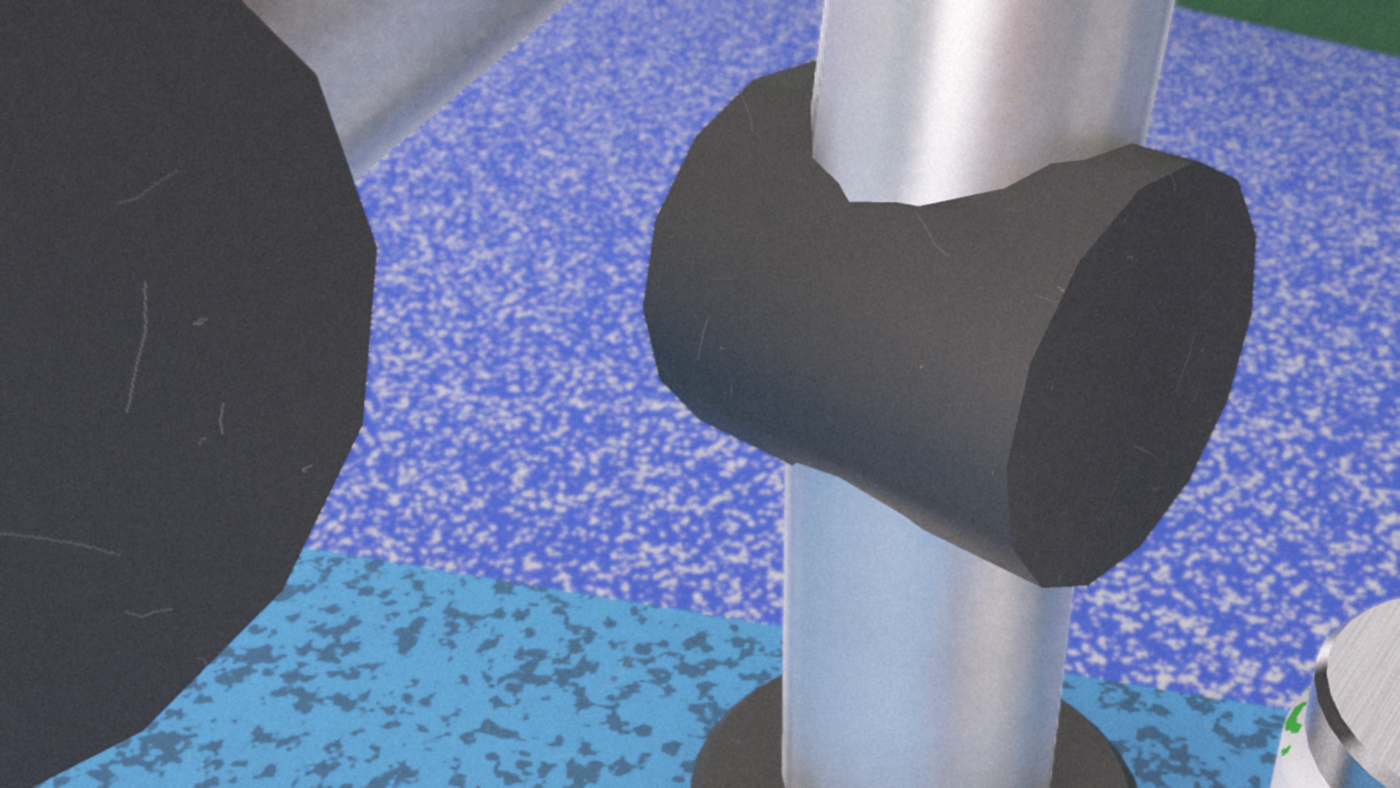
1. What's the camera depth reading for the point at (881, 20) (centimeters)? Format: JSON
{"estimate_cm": 30.6}
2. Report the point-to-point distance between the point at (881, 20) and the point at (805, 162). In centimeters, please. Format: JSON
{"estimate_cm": 3.8}
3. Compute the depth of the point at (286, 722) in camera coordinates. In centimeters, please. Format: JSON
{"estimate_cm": 50.3}
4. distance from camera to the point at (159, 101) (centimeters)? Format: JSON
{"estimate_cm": 14.7}
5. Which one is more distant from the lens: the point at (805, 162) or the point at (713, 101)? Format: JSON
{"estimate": "point at (713, 101)"}
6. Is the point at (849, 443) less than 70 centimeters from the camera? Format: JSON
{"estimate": true}
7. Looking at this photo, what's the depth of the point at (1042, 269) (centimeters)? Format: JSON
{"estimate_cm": 29.1}
